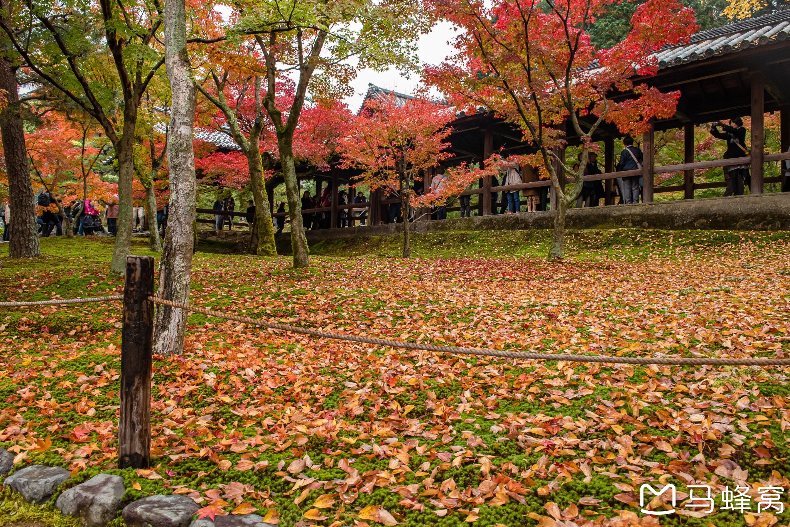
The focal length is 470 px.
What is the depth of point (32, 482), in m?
2.682
